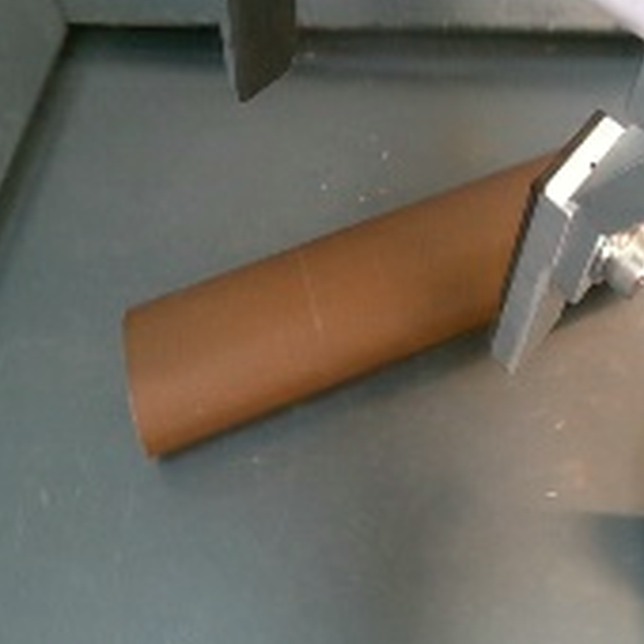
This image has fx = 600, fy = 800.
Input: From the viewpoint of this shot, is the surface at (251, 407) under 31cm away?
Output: yes
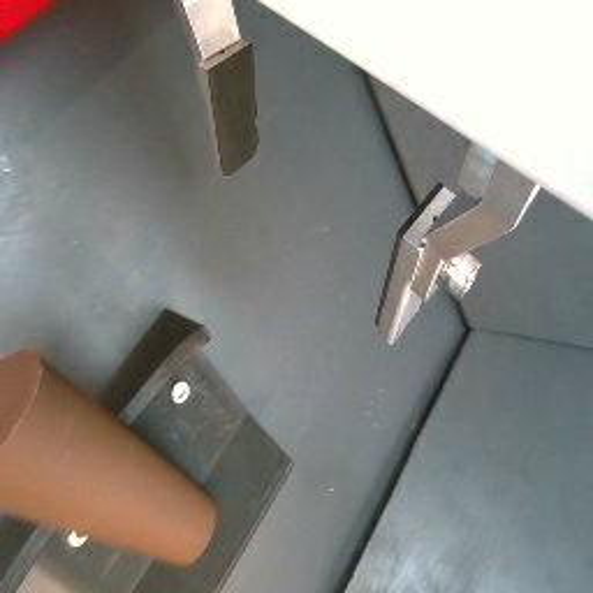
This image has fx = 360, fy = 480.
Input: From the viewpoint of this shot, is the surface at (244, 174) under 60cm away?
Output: yes
